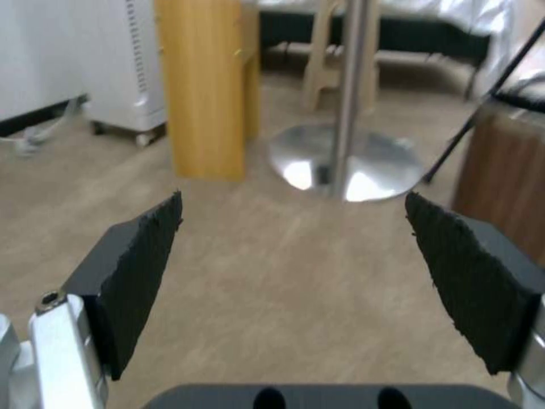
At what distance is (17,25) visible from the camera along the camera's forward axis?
109.9cm

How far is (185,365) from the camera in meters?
0.436

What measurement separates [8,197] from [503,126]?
1.259 metres

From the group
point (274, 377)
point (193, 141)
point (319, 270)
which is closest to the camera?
point (274, 377)

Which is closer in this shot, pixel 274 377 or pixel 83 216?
pixel 274 377

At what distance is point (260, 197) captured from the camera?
803 mm

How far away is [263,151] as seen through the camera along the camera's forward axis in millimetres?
1036

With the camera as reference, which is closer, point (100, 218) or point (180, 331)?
point (180, 331)

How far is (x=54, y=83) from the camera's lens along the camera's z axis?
4.129 ft

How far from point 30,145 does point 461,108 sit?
2.043 meters

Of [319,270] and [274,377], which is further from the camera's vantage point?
[319,270]

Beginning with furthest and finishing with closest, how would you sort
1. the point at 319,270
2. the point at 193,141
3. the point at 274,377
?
the point at 193,141 > the point at 319,270 > the point at 274,377

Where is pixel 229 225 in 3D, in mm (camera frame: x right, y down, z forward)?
(-114, 50, 706)

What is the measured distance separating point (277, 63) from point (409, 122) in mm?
1343

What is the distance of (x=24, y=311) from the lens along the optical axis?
504mm

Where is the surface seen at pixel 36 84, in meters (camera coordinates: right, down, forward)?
(-1.036, -0.374, 1.185)

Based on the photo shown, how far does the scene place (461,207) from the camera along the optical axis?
2.154ft

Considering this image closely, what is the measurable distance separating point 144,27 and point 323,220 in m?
0.787

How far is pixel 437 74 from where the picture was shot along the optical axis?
2.159 metres

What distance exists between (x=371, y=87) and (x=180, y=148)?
0.996 m

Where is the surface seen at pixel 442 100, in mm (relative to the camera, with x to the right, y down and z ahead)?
(1015, -448, 1648)

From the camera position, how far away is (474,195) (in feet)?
2.028

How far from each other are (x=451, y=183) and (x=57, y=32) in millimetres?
1683
